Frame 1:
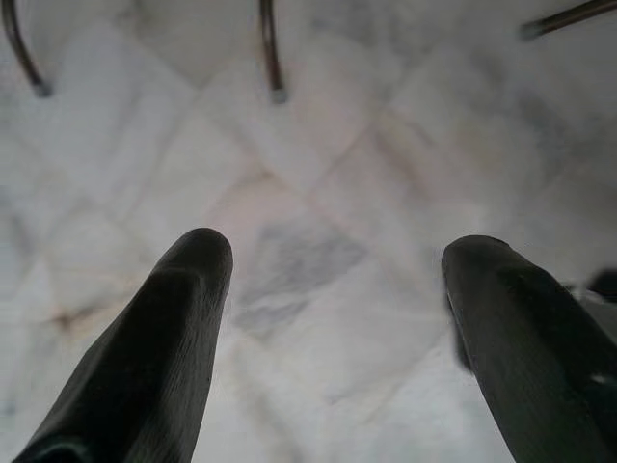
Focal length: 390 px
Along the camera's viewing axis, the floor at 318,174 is 645 mm out.
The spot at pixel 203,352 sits 76 mm from the camera.
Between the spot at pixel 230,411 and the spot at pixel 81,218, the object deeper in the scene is the spot at pixel 81,218.
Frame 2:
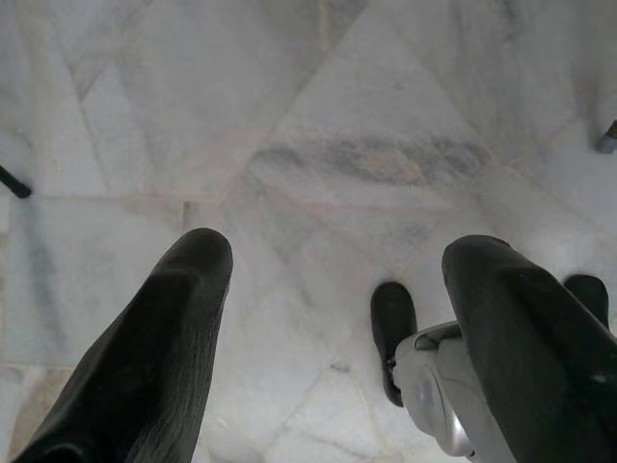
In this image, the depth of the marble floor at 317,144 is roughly 656 mm.
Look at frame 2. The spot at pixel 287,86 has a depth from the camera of 665 mm.
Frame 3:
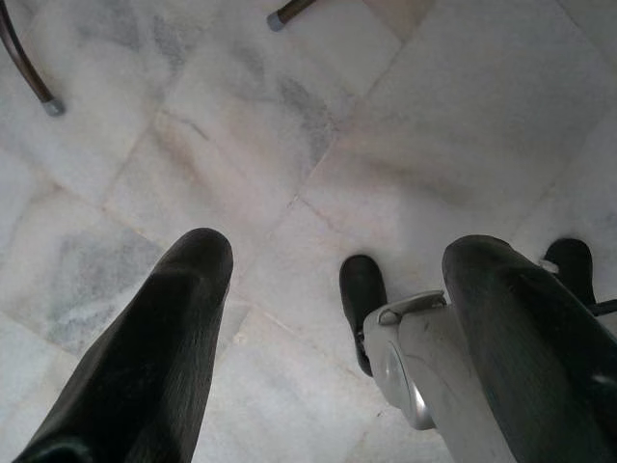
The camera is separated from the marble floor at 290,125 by 629 mm.
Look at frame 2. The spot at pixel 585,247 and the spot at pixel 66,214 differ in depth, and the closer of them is the spot at pixel 585,247.
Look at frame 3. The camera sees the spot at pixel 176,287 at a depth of 72 mm.
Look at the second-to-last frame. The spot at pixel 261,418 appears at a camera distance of 646 mm.
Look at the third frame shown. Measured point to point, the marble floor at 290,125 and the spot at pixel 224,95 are 119 mm apart.
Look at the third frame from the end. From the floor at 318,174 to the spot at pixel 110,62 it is 525 mm.
